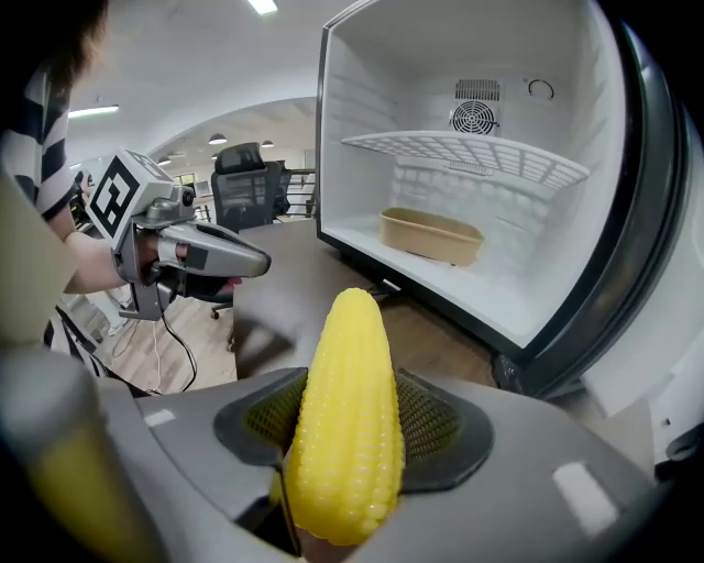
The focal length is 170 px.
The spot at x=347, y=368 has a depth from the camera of 89 mm.
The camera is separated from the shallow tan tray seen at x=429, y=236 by 219 mm.
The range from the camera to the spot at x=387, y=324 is 207 mm.
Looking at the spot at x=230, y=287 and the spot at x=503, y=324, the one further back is the spot at x=230, y=287.
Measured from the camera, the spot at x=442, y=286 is 189 mm away.
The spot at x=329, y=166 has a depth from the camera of 278 mm.
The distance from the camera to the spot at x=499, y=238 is 254 mm.
